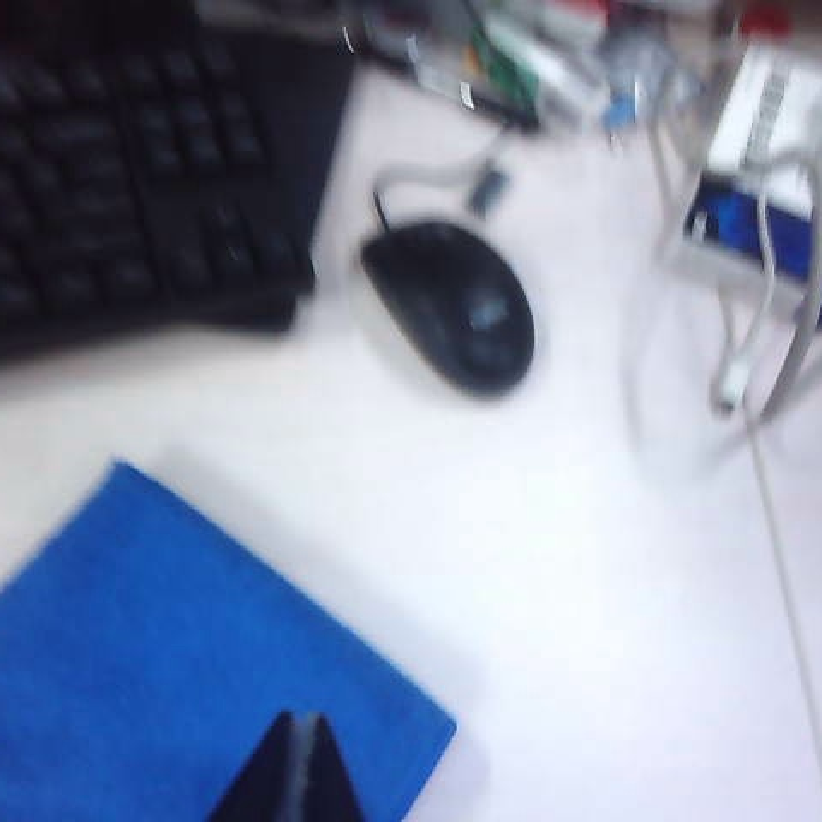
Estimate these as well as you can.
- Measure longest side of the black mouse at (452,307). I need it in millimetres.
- 103 mm.
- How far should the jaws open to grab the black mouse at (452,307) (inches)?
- 2.4 in.
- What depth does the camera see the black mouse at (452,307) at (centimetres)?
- 35.9 cm.
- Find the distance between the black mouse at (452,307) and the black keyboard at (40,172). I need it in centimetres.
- 19.4 cm.
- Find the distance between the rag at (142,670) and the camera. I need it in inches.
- 11.3 in.
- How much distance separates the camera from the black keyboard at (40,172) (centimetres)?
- 34.8 cm.
